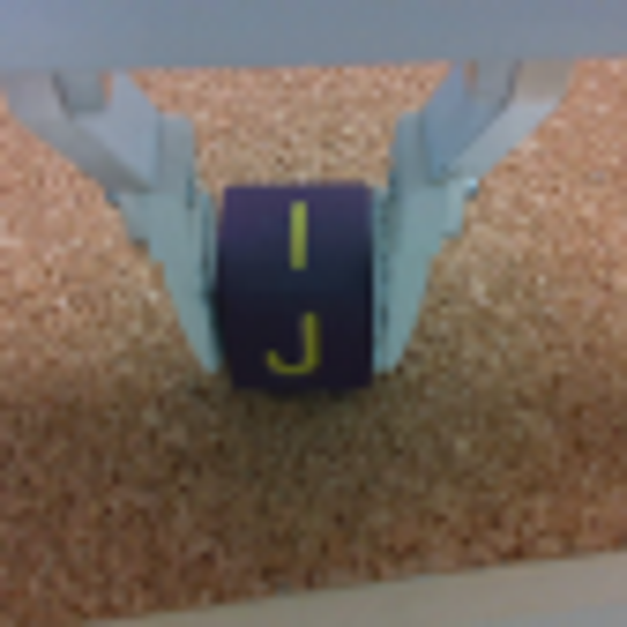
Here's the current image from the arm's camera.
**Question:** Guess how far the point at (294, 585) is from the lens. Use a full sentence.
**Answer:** The point at (294, 585) has a depth from the camera of 0.17 m.

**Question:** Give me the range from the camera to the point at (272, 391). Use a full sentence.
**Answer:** The camera is separated from the point at (272, 391) by 0.20 m.

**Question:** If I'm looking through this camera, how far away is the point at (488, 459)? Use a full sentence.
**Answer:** The camera is separated from the point at (488, 459) by 0.19 m.

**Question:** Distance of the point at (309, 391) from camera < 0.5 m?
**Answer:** yes

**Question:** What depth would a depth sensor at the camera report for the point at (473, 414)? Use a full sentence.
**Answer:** Along the camera's viewing axis, the point at (473, 414) is 0.20 m out.

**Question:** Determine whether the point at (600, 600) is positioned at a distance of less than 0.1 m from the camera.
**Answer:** no

